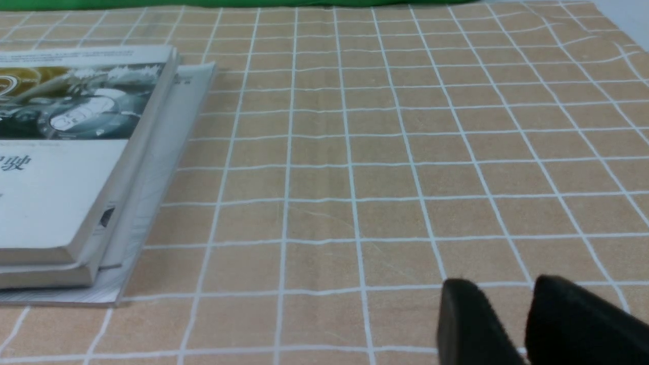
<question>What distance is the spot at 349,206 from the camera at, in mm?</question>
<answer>369 millimetres.</answer>
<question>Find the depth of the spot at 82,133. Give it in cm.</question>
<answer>37.6 centimetres.</answer>
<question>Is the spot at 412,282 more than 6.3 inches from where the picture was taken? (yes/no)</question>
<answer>Yes.</answer>
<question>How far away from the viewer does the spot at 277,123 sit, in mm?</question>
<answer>463 millimetres.</answer>
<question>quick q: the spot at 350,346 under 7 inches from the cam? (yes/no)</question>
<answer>No.</answer>
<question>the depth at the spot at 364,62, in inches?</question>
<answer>22.5 inches.</answer>
